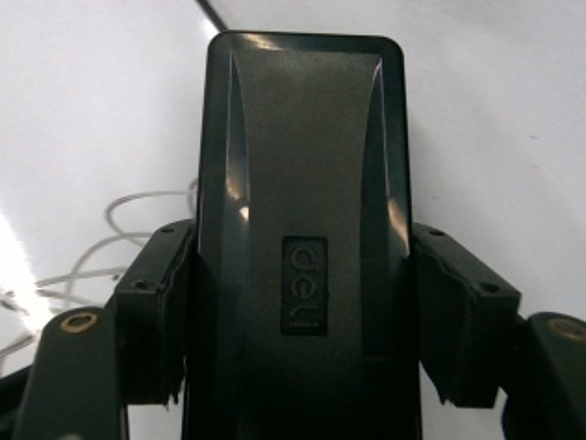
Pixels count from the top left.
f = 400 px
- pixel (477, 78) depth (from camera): 15cm
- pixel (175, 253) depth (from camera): 7cm
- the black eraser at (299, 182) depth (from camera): 8cm
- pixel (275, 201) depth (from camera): 8cm
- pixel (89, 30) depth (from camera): 12cm
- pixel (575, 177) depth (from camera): 14cm
